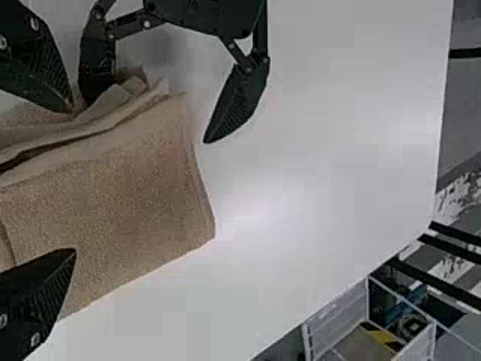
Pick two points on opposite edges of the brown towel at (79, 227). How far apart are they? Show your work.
Actual span: about 16.5 cm
Edges: (50, 117), (98, 297)
Span in the image = sqrt((98 - 50)^2 + (297 - 117)^2) = 186 px
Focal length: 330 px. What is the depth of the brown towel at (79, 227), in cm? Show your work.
Distance = focal length * actual span / span in the image = 330 * 16.5 / 186 = 29.3 cm
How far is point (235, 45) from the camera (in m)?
0.257
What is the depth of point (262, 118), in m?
0.388
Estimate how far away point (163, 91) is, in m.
0.271
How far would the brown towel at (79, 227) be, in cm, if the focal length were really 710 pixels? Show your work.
Distance = focal length * actual span / span in the image = 710 * 16.5 / 186 = 63.0 cm
